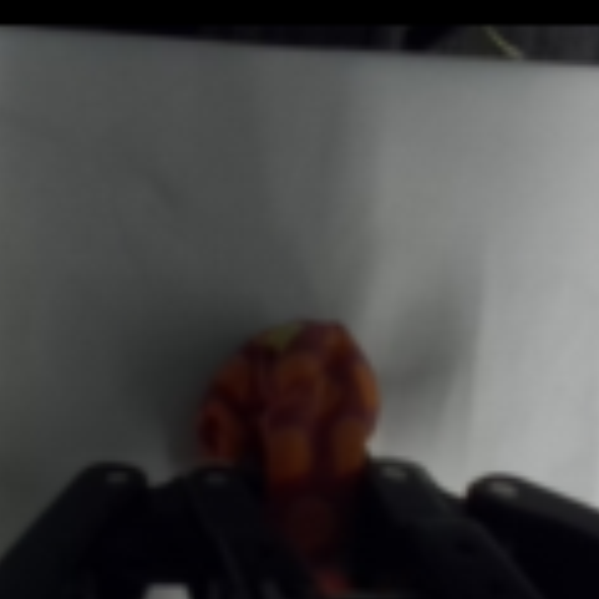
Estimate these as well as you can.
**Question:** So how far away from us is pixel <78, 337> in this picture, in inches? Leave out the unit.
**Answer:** 5.9

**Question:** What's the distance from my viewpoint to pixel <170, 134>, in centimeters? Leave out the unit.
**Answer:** 15.5

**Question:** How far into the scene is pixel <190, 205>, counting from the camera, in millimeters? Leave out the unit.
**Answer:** 157

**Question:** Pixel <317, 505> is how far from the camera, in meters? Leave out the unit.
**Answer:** 0.125

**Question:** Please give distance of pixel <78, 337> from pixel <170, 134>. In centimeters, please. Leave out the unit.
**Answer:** 5.6

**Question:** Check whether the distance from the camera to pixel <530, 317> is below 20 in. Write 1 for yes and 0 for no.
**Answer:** 1

